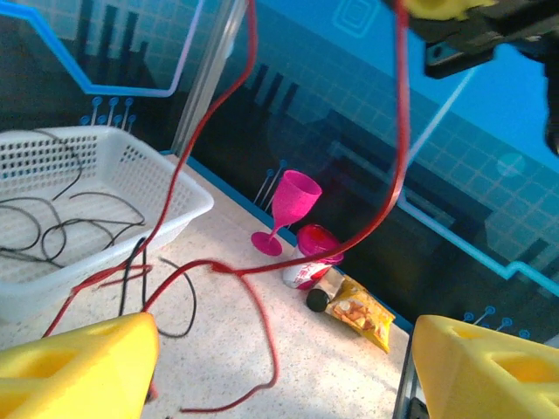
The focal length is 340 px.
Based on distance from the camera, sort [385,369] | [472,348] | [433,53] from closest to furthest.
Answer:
1. [472,348]
2. [433,53]
3. [385,369]

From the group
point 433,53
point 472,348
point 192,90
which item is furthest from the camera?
point 192,90

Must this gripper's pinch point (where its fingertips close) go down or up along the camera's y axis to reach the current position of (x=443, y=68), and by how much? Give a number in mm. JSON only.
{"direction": "up", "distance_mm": 107}

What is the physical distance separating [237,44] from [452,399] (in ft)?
2.735

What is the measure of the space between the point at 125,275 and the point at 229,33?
0.573m

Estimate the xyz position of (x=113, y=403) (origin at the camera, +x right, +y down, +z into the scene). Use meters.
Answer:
(-0.036, 0.042, 0.073)

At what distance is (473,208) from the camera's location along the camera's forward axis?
0.648 meters

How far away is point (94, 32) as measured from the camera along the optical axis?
0.557m

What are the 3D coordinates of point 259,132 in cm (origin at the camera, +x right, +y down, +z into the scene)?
(-4.7, -18.4, 81.4)

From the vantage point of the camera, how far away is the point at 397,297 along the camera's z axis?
0.756 m

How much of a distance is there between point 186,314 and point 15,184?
1.063 ft

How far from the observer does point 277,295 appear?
62.0 cm

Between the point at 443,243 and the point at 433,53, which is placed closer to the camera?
the point at 433,53

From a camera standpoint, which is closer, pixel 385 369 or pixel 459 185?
pixel 385 369

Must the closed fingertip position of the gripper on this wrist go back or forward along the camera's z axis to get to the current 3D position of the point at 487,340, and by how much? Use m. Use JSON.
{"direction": "back", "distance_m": 0.019}

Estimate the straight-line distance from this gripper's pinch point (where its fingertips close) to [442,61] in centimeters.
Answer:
15.8

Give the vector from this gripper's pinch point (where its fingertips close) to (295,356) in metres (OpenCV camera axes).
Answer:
(0.024, 0.195, 0.433)

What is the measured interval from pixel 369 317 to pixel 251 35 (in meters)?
0.639

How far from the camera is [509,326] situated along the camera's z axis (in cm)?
67.1

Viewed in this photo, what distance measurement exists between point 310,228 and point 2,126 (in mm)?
533

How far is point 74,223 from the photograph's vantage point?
20.86 inches

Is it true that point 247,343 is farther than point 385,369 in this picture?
No

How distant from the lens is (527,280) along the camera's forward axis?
2.095 feet

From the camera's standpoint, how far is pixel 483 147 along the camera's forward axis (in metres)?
0.616

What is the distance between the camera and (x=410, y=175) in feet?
2.227

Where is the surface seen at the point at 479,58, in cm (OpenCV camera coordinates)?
(9.5, -7.1, 15.9)

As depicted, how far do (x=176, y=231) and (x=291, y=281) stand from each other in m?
0.233
